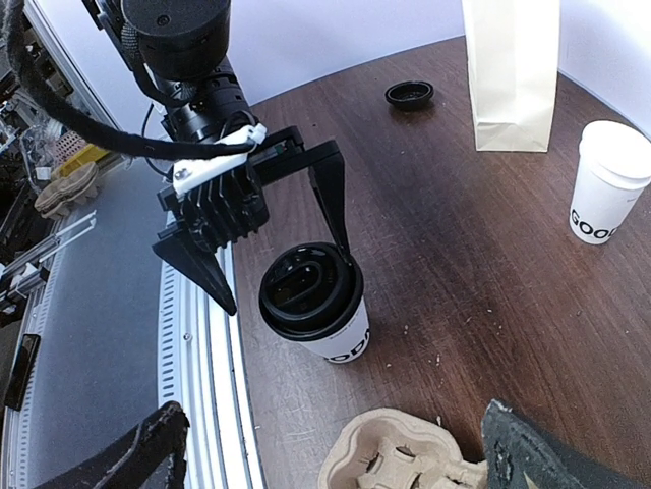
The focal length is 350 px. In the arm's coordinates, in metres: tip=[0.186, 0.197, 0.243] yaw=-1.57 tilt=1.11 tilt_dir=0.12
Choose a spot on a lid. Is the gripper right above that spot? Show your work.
Lid: at (620, 150)
Where the gripper would land: (399, 459)
Error right in the picture ≈ 0.276 m
Error up in the picture ≈ 0.215 m
Picture right, in the arm's axes = (cos(yaw), sin(yaw)) = (cos(-1.57), sin(-1.57)) = (0.001, -1.000)
Picture up, in the arm's axes = (-sin(yaw), cos(yaw)) = (1.000, 0.001)
Move = error right · picture right + error up · picture up = 0.276 · (0.001, -1.000) + 0.215 · (1.000, 0.001) = (0.215, -0.276) m
Goal = tip + move = (0.186, 0.197) + (0.215, -0.276) = (0.401, -0.079) m
Distance to move = √(0.215² + (-0.276)²) = 0.350 m
Lined up (within 0.02 m)? 0.350 ≥ 0.02, so no
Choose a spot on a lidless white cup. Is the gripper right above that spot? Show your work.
Lidless white cup: at (613, 173)
Where the gripper would land: (399, 459)
Error right in the picture ≈ 0.247 m
Error up in the picture ≈ 0.187 m
Picture right, in the arm's axes = (cos(yaw), sin(yaw)) = (cos(-1.57), sin(-1.57)) = (0.001, -1.000)
Picture up, in the arm's axes = (-sin(yaw), cos(yaw)) = (1.000, 0.001)
Move = error right · picture right + error up · picture up = 0.247 · (0.001, -1.000) + 0.187 · (1.000, 0.001) = (0.187, -0.247) m
Goal = tip + move = (0.186, 0.197) + (0.187, -0.247) = (0.373, -0.050) m
Distance to move = √(0.187² + (-0.247)²) = 0.310 m
Lined up (within 0.02 m)? 0.310 ≥ 0.02, so no
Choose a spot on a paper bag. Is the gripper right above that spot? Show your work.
Paper bag: at (512, 35)
Where the gripper would land: (399, 459)
Error right in the picture ≈ 0.211 m
Error up in the picture ≈ 0.370 m
Picture right, in the arm's axes = (cos(yaw), sin(yaw)) = (cos(-1.57), sin(-1.57)) = (0.001, -1.000)
Picture up, in the arm's axes = (-sin(yaw), cos(yaw)) = (1.000, 0.001)
Move = error right · picture right + error up · picture up = 0.211 · (0.001, -1.000) + 0.370 · (1.000, 0.001) = (0.370, -0.211) m
Goal = tip + move = (0.186, 0.197) + (0.370, -0.211) = (0.556, -0.014) m
Distance to move = √(0.370² + (-0.211)²) = 0.426 m
Lined up (within 0.02 m)? 0.426 ≥ 0.02, so no
